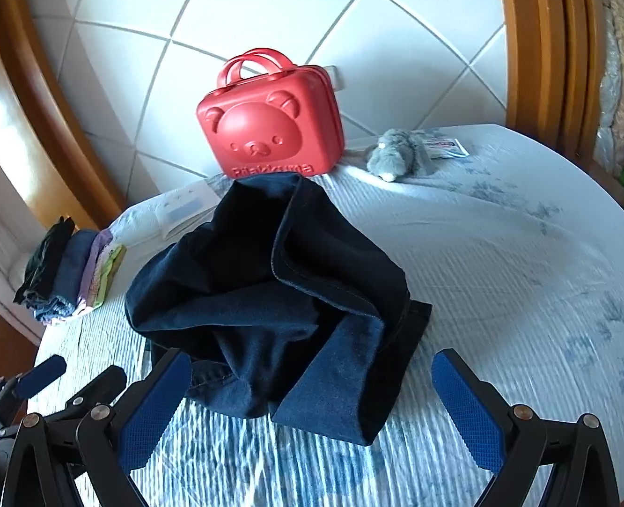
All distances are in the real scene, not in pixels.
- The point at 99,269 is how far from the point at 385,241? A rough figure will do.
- approx. 58 cm
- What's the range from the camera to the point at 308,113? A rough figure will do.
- approx. 47 cm
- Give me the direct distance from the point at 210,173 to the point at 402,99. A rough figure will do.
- approx. 68 cm
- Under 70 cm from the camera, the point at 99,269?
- yes
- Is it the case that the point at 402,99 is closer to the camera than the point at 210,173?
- yes
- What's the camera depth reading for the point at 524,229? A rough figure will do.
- approx. 38 cm
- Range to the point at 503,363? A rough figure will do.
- approx. 26 cm
